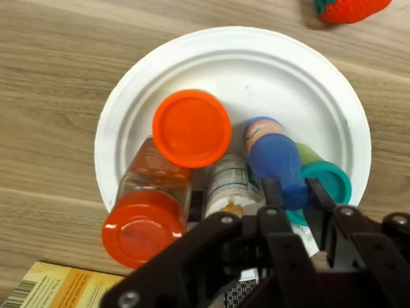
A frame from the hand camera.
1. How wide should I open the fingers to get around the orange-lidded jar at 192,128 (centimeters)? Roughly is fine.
roughly 5 centimeters
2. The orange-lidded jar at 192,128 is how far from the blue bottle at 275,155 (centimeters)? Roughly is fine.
Roughly 6 centimeters.
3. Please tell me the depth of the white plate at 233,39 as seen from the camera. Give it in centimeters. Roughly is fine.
Its depth is about 22 centimeters.
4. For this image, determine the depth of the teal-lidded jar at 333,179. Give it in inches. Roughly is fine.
Close to 8 inches.
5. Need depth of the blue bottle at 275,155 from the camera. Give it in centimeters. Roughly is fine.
Looks like 18 centimeters.
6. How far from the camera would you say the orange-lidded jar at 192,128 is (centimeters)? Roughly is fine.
20 centimeters, roughly.
